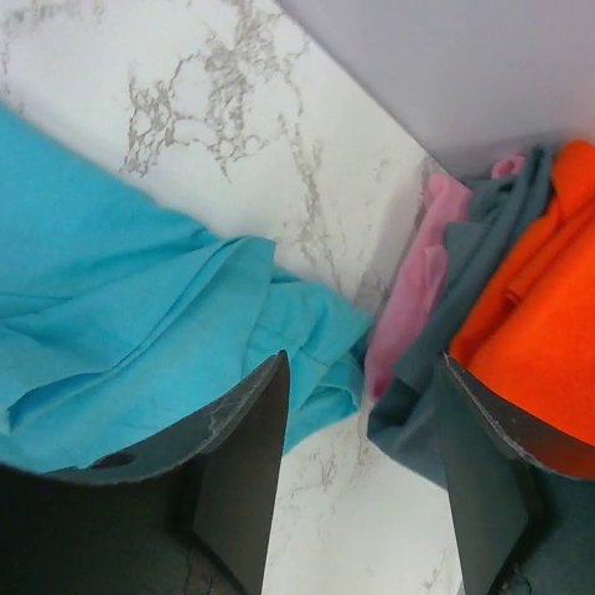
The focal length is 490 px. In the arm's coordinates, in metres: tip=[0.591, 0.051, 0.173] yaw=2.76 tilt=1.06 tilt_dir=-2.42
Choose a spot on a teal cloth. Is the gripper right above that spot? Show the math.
Teal cloth: at (118, 316)
Where the gripper would land: (201, 345)
Offset right in the picture ~ -0.041 m
Offset up in the picture ~ 0.015 m
Picture right, in the arm's axes = (cos(yaw), sin(yaw)) = (cos(2.76), sin(2.76)) = (-0.928, 0.372)
Picture up, in the arm's axes = (-sin(yaw), cos(yaw)) = (-0.372, -0.928)
Move = offset right * picture right + offset up * picture up = -0.041 * (-0.928, 0.372) + 0.015 * (-0.372, -0.928) = (0.032, -0.029) m
Target = tip + move = (0.591, 0.051) + (0.032, -0.029) = (0.623, 0.022) m
Length of the move = sqrt(0.032**2 + (-0.029)**2) = 0.043 m
Lined up (within 0.02 m)? 0.043 >= 0.02, so no
